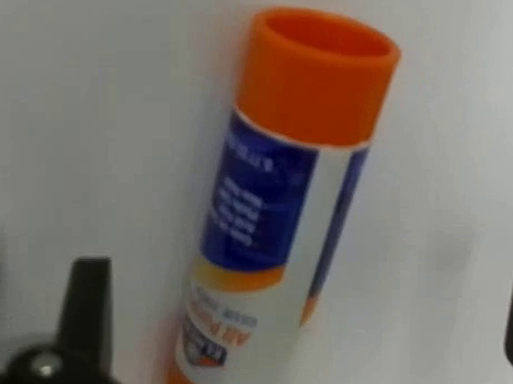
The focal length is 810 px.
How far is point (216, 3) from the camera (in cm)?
15.1
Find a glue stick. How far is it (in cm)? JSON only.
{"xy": [279, 234], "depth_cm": 14.4}
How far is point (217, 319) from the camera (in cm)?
15.5
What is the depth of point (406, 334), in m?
0.20
